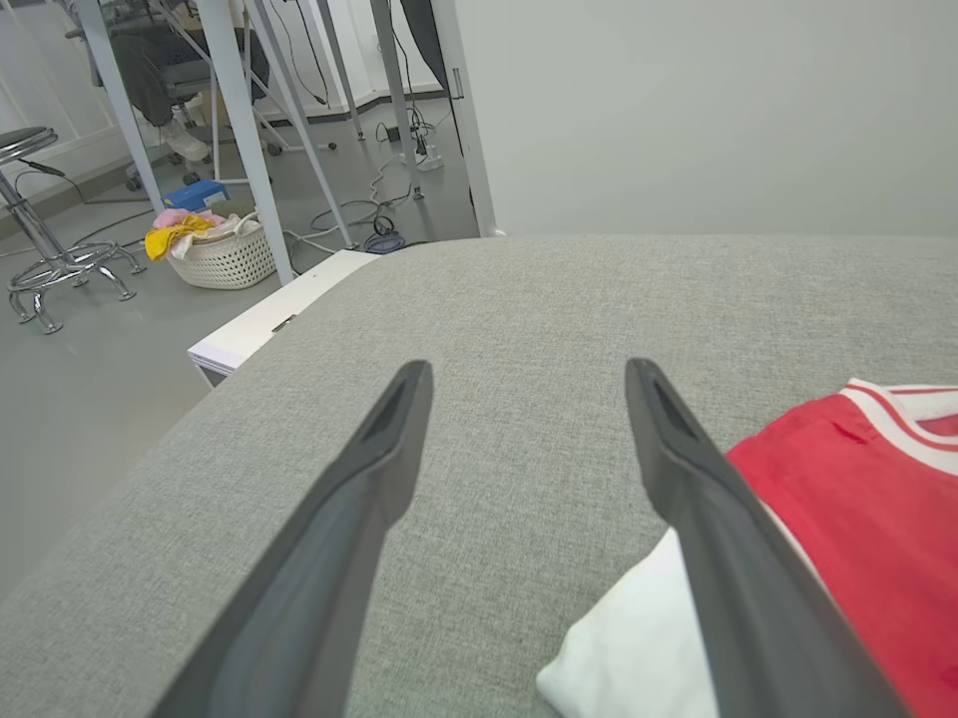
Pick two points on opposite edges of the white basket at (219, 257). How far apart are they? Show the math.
Actual span ≈ 12.6 cm
Opposite edges: (215, 240), (227, 288)
Apparent span = sqrt((227 - 215)^2 + (288 - 240)^2) = 49 px
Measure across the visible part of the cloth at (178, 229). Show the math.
Actual span ≈ 16.5 cm
Opposite edges: (147, 250), (200, 216)
Apparent span = sqrt((200 - 147)^2 + (250 - 216)^2) = 63 px
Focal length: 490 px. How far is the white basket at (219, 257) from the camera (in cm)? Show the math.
Distance = focal length * actual span / apparent span = 490 * 12.6 / 49 = 126.0 cm
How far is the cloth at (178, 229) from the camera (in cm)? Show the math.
Distance = focal length * actual span / apparent span = 490 * 16.5 / 63 = 128.3 cm
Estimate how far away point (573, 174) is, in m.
0.617
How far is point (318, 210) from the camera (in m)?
1.685
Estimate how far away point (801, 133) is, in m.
0.499
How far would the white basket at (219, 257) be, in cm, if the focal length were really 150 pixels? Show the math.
Distance = focal length * actual span / apparent span = 150 * 12.6 / 49 = 38.6 cm
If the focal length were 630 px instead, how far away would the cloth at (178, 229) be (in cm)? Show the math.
Distance = focal length * actual span / apparent span = 630 * 16.5 / 63 = 165.0 cm
